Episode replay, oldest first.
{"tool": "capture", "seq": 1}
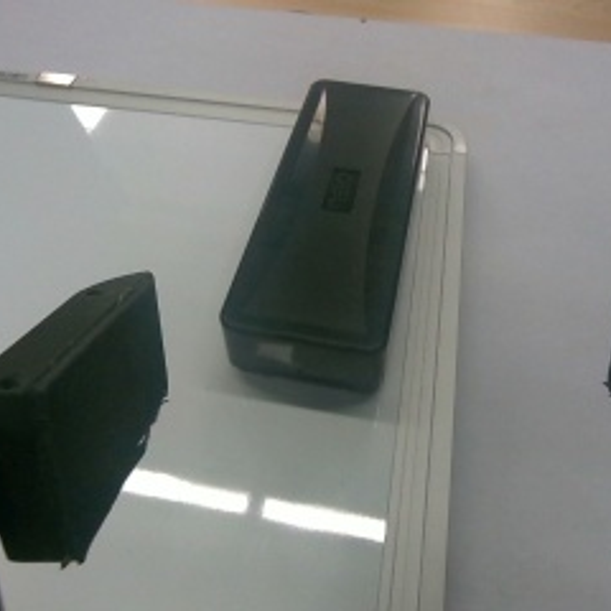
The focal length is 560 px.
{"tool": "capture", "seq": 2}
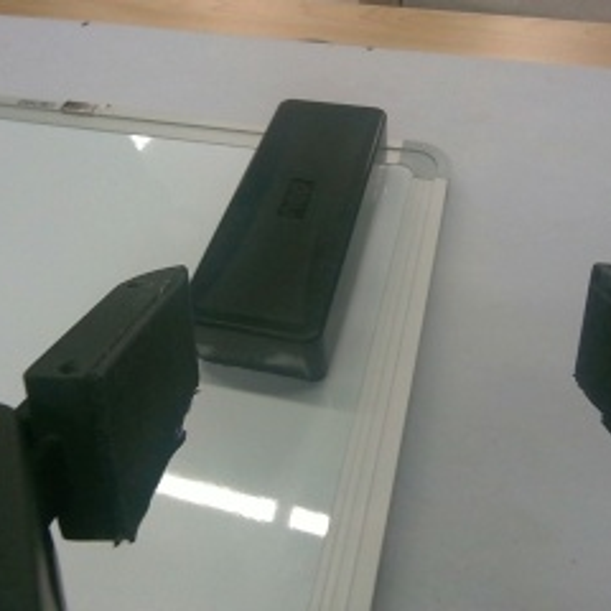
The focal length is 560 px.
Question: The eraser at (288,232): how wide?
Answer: Best guess: 5.0 cm.

